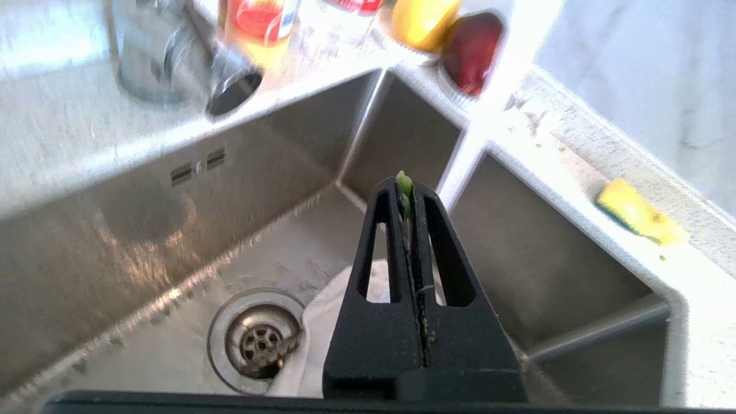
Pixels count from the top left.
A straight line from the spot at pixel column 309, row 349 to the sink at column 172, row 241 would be 20.3 cm long.
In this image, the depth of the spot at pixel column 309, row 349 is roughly 45.1 cm.
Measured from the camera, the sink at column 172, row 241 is 36.8 cm away.
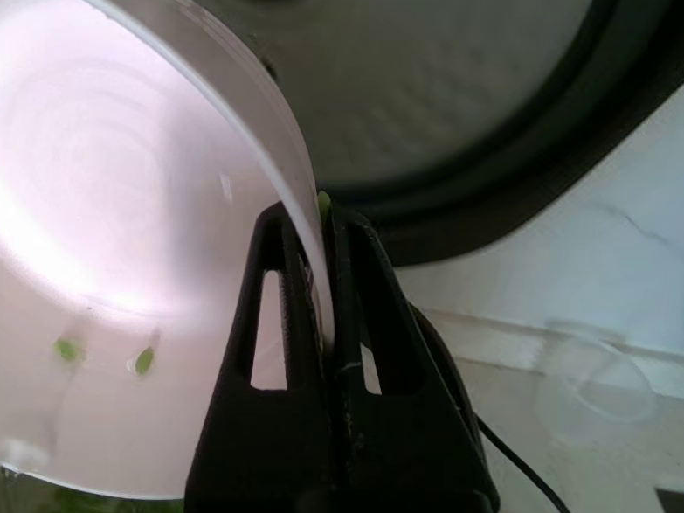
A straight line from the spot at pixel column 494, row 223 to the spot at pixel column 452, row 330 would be 30.0 cm long.
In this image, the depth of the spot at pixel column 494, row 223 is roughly 26.1 cm.
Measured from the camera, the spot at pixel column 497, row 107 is 23.6 cm away.
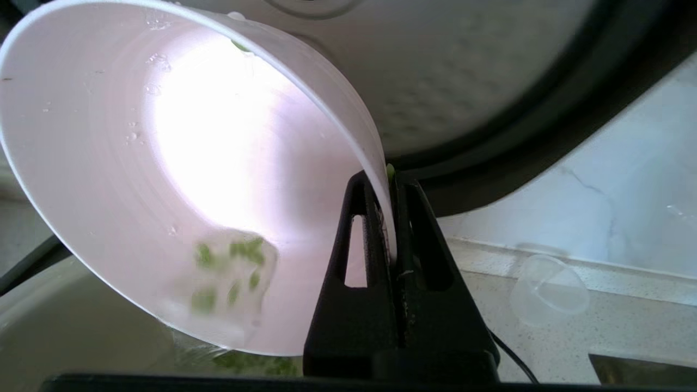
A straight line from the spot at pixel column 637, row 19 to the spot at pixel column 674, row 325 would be 57.2 cm long.
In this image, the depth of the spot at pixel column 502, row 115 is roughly 18.2 cm.
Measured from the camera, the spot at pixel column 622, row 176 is 40.9 cm away.
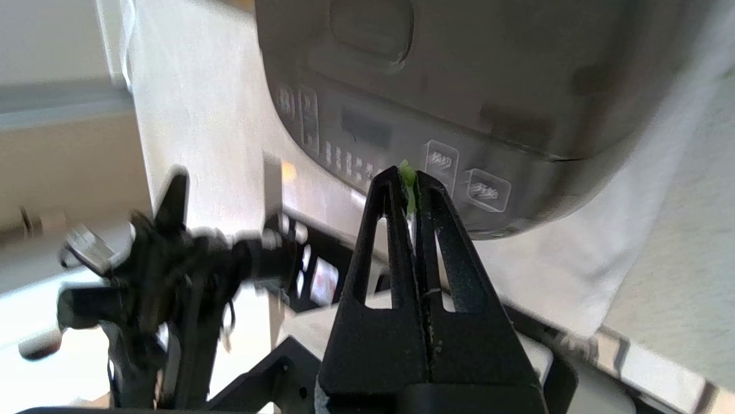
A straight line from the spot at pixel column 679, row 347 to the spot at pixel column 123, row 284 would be 63.3 cm long.
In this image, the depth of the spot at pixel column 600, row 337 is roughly 39.6 cm.
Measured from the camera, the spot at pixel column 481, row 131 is 20.2 cm away.
